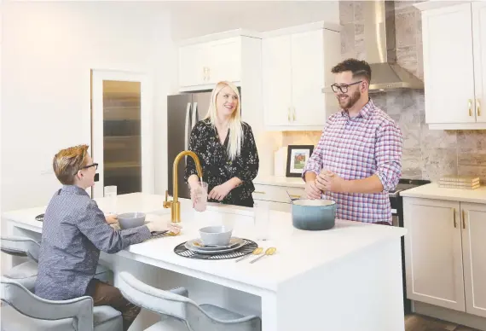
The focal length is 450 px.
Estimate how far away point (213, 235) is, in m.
1.674
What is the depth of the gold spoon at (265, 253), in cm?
159.5
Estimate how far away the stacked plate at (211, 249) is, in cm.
166.6
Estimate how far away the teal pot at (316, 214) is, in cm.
192.1
